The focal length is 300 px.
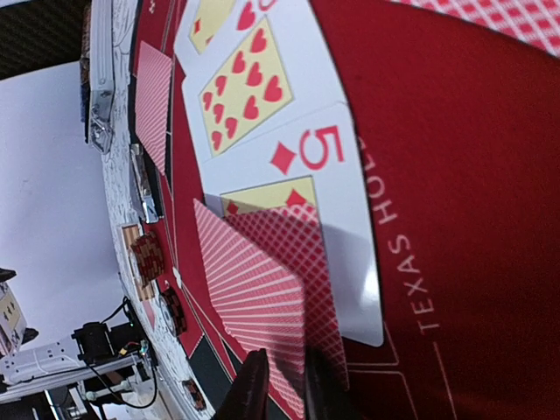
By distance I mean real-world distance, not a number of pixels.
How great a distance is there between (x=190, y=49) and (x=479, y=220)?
0.446ft

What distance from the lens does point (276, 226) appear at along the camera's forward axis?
0.10 m

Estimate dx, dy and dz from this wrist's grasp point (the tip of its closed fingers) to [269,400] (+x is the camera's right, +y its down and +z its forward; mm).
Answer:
(-8, 46, 38)

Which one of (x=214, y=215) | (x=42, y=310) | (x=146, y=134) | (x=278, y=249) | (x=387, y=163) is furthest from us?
(x=42, y=310)

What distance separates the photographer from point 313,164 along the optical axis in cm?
7.8

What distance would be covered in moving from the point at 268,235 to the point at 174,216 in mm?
102

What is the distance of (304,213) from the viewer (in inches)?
3.32

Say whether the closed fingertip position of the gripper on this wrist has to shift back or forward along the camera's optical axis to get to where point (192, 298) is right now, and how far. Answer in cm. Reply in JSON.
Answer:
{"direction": "forward", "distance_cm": 9.5}

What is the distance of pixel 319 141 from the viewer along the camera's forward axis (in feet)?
0.24

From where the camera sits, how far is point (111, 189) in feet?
1.59

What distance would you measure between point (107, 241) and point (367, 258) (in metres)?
0.80

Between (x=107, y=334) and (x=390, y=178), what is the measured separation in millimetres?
649

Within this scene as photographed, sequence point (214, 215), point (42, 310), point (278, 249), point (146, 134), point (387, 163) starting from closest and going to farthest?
point (387, 163), point (278, 249), point (214, 215), point (146, 134), point (42, 310)

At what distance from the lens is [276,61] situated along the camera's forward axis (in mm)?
80

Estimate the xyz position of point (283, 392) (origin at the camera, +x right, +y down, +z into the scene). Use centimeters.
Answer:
(0.1, 8.0, 11.3)

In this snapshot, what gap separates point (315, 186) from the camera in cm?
7.9

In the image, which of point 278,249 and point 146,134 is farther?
point 146,134

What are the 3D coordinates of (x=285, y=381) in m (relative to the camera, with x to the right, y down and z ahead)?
(0.002, 0.070, 0.107)

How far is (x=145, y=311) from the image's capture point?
437 mm

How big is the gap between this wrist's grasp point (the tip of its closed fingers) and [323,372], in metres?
0.02

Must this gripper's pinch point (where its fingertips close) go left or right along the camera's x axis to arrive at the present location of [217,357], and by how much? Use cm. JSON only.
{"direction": "left", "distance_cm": 4.4}

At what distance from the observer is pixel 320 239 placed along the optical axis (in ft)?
0.27

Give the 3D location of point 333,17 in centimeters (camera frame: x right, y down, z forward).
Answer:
(1.3, -4.6, 6.2)

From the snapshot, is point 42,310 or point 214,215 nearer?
point 214,215

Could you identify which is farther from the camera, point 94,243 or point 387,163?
point 94,243

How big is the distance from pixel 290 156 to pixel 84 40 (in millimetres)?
446

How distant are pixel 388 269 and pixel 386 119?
0.03 m
